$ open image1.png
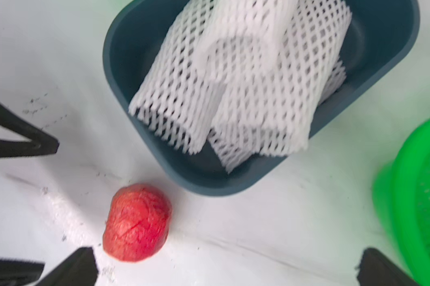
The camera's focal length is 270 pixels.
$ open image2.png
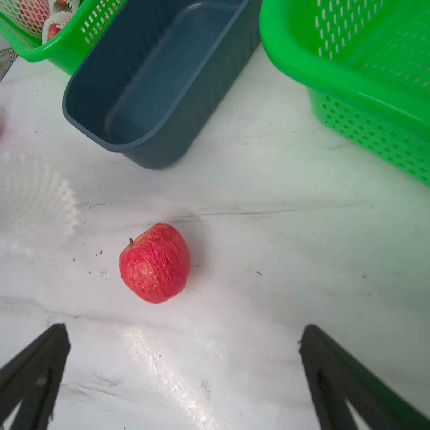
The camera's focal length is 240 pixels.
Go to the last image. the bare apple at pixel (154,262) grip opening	5.6 centimeters
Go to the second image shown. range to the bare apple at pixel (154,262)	17.9 centimeters
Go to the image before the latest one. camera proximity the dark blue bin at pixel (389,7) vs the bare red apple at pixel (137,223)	The bare red apple
